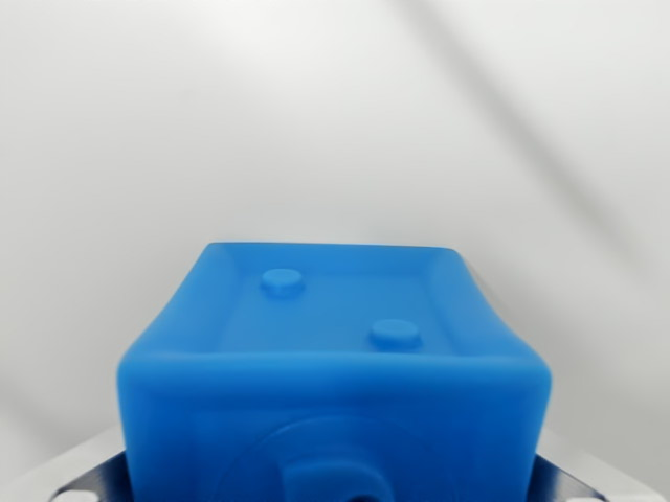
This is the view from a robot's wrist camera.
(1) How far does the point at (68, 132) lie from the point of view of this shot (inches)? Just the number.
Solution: 4.0
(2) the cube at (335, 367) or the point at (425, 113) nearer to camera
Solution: cube at (335, 367)
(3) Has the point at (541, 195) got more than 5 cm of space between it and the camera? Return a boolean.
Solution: true
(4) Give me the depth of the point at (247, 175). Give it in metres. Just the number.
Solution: 0.105
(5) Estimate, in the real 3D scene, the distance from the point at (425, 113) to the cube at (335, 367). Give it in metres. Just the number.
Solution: 0.056
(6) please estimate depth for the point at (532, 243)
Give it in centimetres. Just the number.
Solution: 11.0
